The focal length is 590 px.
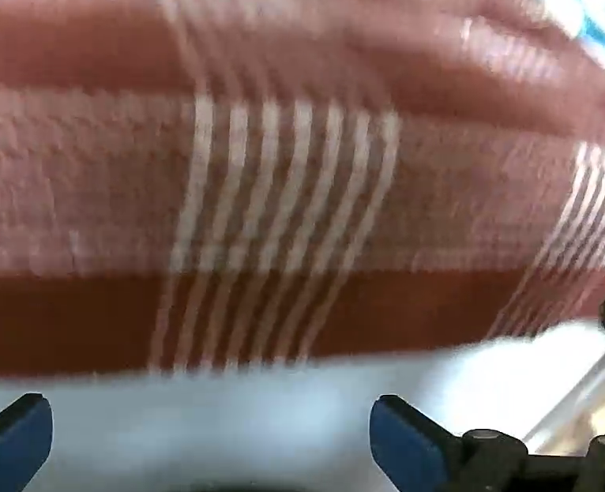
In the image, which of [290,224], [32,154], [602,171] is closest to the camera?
[32,154]

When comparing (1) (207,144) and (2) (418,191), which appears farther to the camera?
(2) (418,191)

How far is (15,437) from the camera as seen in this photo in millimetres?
106

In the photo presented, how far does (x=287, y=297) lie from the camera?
0.905 feet

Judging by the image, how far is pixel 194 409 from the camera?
0.40 metres

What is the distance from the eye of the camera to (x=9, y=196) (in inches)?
7.58

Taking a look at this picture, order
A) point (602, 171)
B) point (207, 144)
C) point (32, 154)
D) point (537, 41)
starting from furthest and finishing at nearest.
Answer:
1. point (537, 41)
2. point (602, 171)
3. point (207, 144)
4. point (32, 154)

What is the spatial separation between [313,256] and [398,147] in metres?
0.06

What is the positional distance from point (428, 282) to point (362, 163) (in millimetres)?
91

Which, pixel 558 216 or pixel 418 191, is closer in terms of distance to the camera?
pixel 418 191

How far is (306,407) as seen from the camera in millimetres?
440

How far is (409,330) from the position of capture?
326 mm

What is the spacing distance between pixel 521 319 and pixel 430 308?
0.09 meters

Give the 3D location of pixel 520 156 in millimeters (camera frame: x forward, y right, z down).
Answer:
(273, 108, -43)

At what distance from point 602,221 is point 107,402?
33.4 cm

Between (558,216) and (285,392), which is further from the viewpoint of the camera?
(285,392)

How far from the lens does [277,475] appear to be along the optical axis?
488mm

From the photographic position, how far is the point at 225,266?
251 mm

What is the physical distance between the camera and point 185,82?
0.700ft

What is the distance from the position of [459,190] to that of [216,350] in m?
0.14

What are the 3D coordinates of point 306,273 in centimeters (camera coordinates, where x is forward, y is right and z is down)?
(26.8, 0.2, 1.2)

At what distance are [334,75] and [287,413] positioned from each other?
0.891 ft

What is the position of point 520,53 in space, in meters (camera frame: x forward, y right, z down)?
(0.404, 0.166, -0.142)
